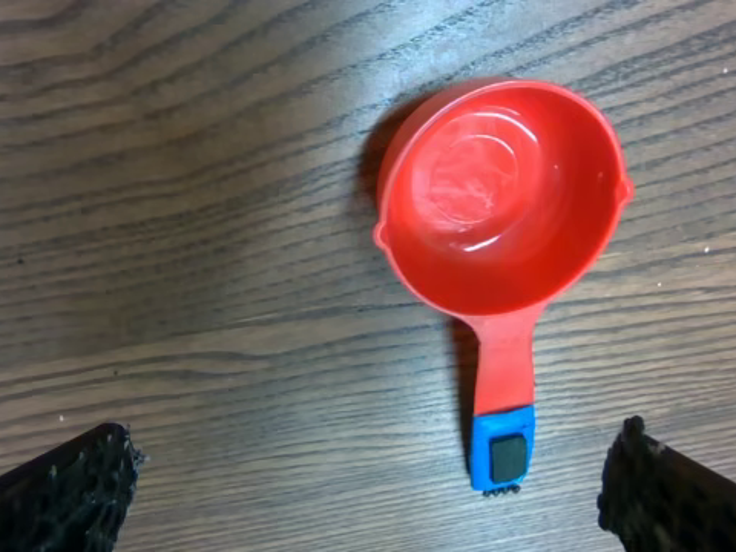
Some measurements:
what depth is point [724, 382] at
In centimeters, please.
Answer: I'd say 19 cm.
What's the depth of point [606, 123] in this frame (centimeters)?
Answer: It's 12 cm away.
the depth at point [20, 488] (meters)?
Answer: That's 0.07 m.
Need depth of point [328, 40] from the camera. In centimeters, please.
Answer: Roughly 14 cm.
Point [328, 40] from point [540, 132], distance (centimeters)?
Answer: 6 cm or so.
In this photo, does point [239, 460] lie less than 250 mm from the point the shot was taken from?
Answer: yes
